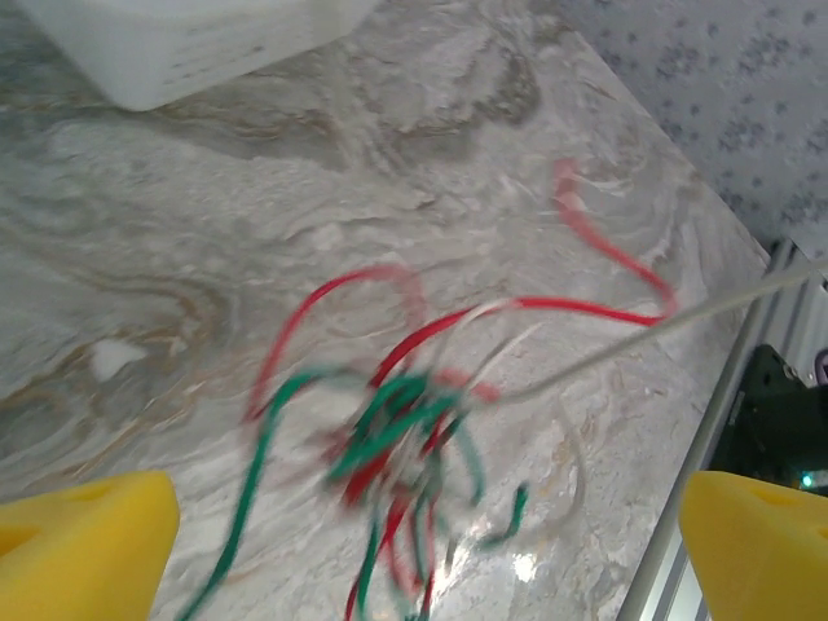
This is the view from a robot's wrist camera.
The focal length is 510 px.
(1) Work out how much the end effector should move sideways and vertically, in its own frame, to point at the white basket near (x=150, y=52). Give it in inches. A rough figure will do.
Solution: Move the gripper 5 in to the left and 3 in up.
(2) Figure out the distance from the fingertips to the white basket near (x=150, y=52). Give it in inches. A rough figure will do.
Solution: About 9 in from the white basket near (x=150, y=52).
